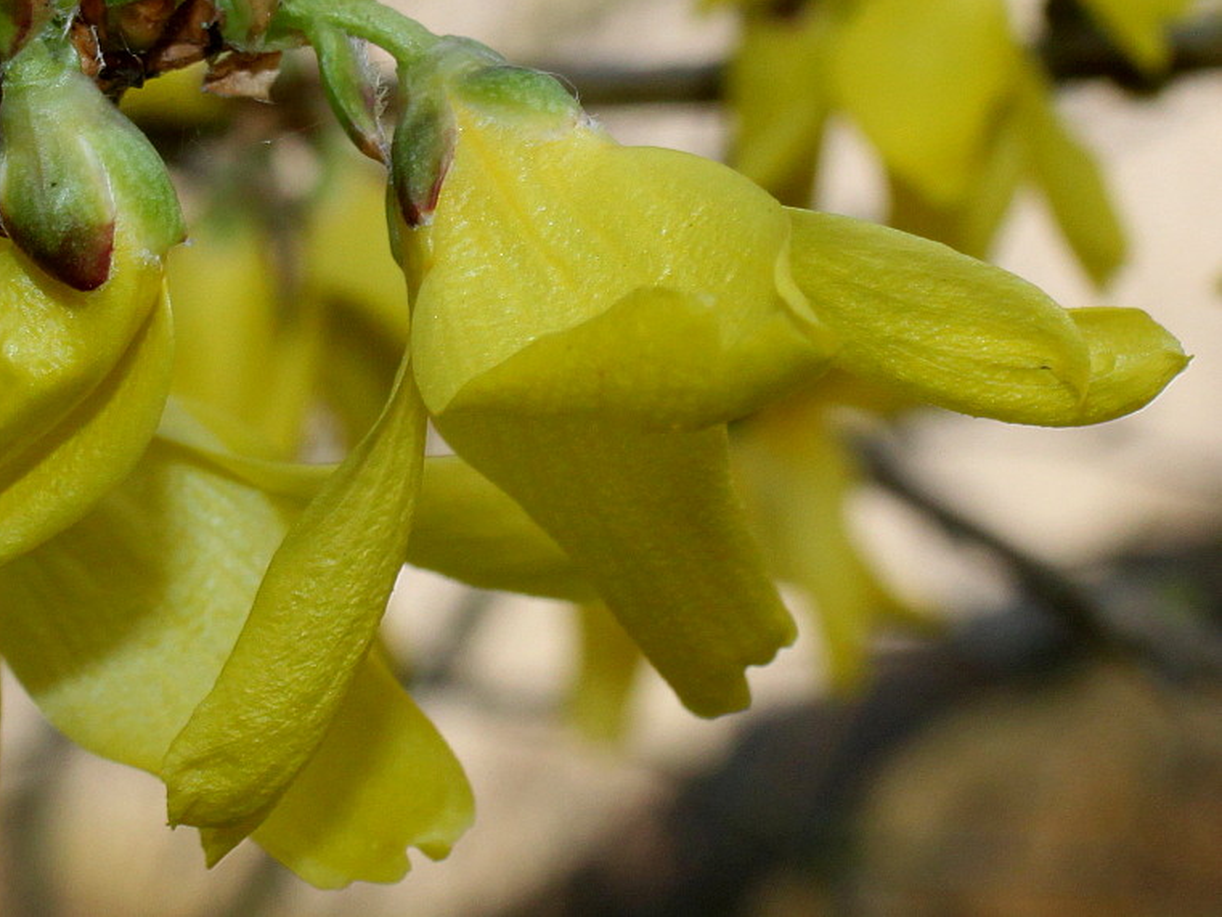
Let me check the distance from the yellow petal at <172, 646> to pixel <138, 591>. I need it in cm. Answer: 0.2 centimetres
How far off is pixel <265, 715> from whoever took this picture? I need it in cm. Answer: 6.1 centimetres
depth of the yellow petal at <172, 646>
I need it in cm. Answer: 7.0 centimetres
